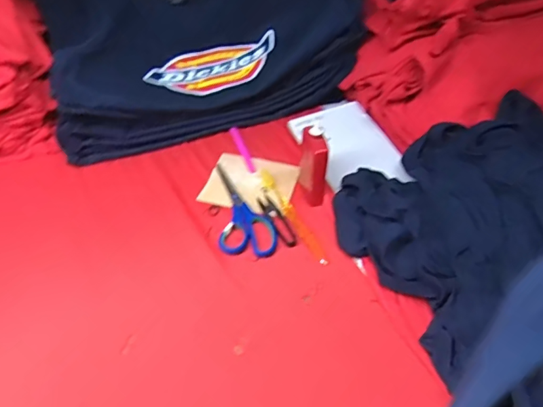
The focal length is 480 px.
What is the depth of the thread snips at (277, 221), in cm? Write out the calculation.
Edge pixels: (259, 197), (293, 247)
True size ≈ 8.2 cm
Apparent size = √((293 - 259)² + (247 - 197)²) = 60 px
Depth = focal length × true size / apparent size = 480 × 8.2 / 60 = 65.6 cm
